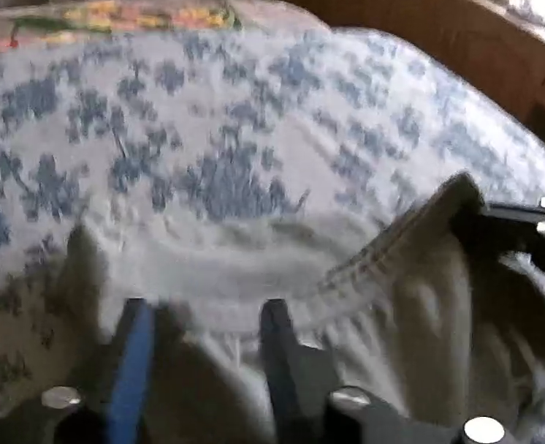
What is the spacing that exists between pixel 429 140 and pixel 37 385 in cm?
31.5

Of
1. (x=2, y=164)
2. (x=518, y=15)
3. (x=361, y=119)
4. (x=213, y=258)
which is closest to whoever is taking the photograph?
(x=213, y=258)

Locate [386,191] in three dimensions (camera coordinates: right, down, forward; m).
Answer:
(0.071, -0.019, 0.275)

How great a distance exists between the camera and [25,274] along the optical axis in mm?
176

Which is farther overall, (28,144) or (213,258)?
(28,144)

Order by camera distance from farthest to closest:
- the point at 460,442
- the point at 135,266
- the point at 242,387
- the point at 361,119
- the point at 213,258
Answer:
the point at 361,119 → the point at 213,258 → the point at 135,266 → the point at 242,387 → the point at 460,442

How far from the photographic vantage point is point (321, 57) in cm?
42.2

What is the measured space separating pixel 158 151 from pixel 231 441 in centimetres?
17.9

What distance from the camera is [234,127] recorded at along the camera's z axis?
0.970 ft

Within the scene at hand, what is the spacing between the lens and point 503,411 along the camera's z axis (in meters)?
0.170

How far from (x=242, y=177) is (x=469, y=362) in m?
0.156

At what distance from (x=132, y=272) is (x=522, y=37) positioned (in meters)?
1.416

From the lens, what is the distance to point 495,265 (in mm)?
200

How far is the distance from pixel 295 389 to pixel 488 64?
1.503 metres

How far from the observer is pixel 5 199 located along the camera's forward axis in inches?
8.01

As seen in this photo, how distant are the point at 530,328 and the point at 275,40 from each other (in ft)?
1.166

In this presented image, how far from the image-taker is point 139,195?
0.227 m

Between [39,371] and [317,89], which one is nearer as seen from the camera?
[39,371]

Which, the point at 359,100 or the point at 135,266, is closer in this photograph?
the point at 135,266

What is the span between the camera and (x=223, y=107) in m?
0.311

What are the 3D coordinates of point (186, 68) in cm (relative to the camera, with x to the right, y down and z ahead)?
(-6.7, -12.4, 34.7)

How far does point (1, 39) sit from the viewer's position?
83.4cm

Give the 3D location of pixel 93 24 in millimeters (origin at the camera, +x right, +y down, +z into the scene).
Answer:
(-436, -496, 990)
